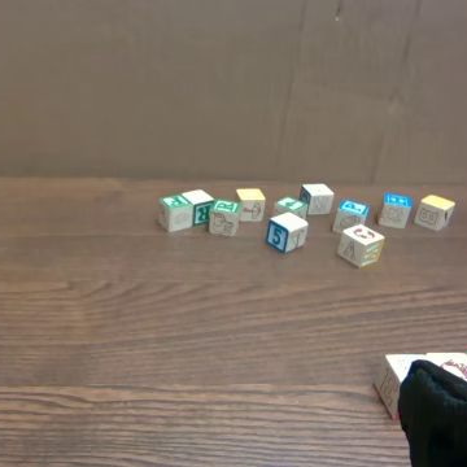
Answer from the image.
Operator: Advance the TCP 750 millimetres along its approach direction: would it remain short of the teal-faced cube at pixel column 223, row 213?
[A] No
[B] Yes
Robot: A
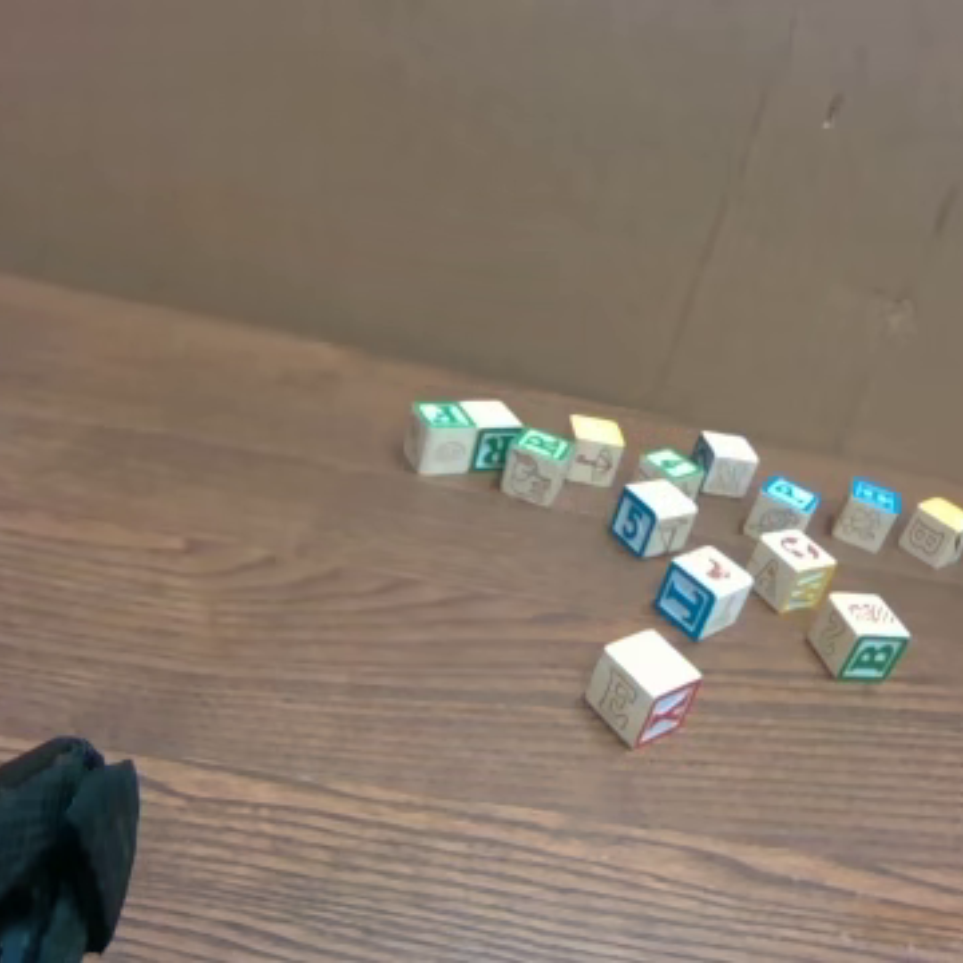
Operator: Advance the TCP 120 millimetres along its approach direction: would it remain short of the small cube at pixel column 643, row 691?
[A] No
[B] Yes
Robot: B
